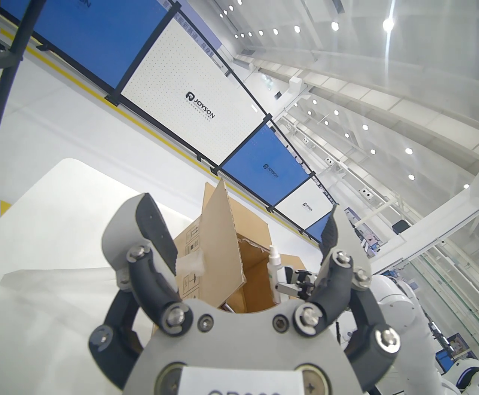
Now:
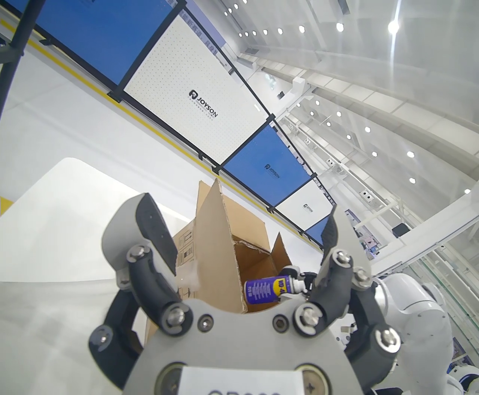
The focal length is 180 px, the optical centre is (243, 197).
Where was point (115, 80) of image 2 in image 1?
[112, 83]
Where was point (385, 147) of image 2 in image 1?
[383, 144]
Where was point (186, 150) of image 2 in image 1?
[185, 152]
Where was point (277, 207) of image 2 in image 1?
[276, 206]
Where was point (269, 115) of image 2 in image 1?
[266, 115]
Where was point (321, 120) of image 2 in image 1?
[319, 119]
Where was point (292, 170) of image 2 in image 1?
[291, 169]
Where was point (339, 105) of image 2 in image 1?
[337, 104]
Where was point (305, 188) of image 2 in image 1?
[304, 187]
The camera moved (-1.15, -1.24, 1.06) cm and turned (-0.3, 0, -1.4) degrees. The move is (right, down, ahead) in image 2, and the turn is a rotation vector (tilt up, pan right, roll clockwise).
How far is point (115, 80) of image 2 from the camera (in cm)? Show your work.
Same point in image 1: (112, 83)
Lens distortion: too large to triangulate
Depth ~ 177.3 cm
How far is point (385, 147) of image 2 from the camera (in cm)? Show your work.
Same point in image 1: (383, 144)
Lens distortion: too large to triangulate
Depth ~ 758.1 cm
